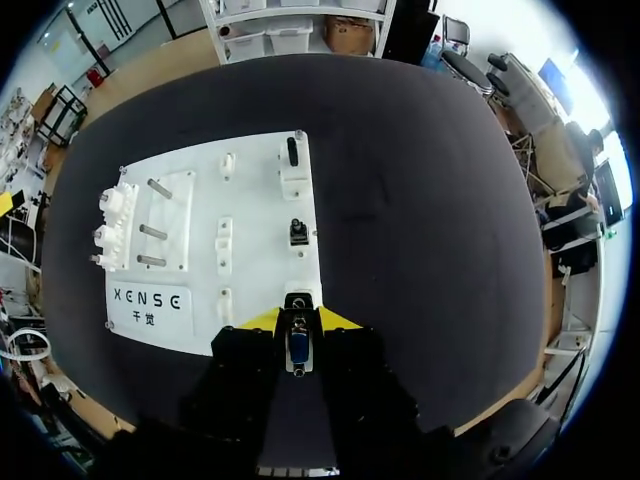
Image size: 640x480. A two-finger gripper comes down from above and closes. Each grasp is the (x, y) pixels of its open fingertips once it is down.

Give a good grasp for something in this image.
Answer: [[273, 155], [314, 163]]

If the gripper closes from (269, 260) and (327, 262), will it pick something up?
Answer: No

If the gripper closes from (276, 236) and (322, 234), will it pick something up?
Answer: Yes

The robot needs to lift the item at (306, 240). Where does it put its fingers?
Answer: [[279, 237], [320, 237]]

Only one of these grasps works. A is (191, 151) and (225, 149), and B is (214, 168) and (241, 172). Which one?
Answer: B

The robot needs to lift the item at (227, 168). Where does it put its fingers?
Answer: [[216, 163], [244, 167]]

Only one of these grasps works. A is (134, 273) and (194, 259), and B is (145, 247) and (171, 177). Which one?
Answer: B

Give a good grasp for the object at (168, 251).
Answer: [[132, 243], [190, 224]]

